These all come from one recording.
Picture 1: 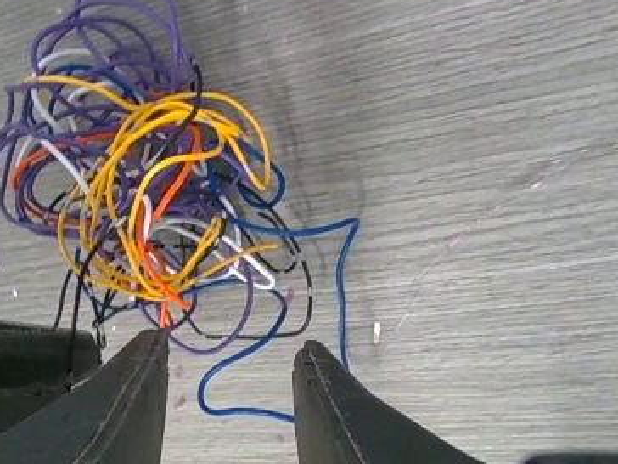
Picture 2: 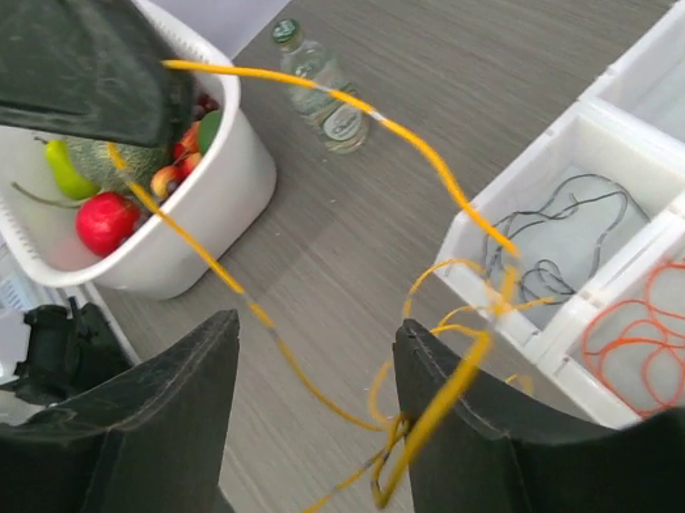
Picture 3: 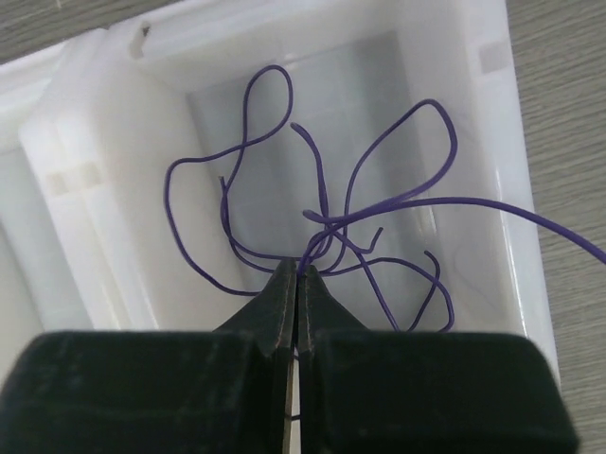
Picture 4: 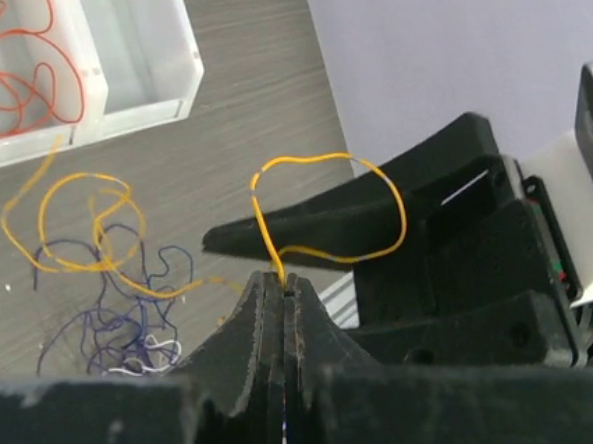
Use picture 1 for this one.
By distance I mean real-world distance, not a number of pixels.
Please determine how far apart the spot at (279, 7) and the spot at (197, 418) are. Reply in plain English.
Measured in 3D, the distance from the spot at (279, 7) to the spot at (197, 418) is 170 millimeters.

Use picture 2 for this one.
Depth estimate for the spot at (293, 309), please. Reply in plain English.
From the lens, the spot at (293, 309) is about 541 millimeters away.

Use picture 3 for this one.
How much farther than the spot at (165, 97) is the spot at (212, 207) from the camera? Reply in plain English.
The distance from the camera to the spot at (212, 207) minus the distance to the spot at (165, 97) comes out to 26 millimeters.

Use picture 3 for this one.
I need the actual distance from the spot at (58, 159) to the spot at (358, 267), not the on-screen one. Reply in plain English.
The 3D distance between the spot at (58, 159) and the spot at (358, 267) comes to 129 millimeters.

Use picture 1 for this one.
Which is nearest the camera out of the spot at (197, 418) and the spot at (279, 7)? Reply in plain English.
Depth-wise, of the spot at (197, 418) and the spot at (279, 7), the nearer is the spot at (279, 7).

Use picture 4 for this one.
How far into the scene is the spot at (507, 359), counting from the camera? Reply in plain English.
Relative to the camera, the spot at (507, 359) sits at a depth of 165 millimeters.

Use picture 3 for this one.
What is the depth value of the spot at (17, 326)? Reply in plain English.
The camera depth at the spot at (17, 326) is 190 millimeters.

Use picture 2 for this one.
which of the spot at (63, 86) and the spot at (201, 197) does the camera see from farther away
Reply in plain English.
Looking at the spot at (63, 86) and the spot at (201, 197), the one further back is the spot at (201, 197).

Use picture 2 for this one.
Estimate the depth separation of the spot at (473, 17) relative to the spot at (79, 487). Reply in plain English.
The distance from the camera to the spot at (473, 17) minus the distance to the spot at (79, 487) comes out to 550 millimeters.

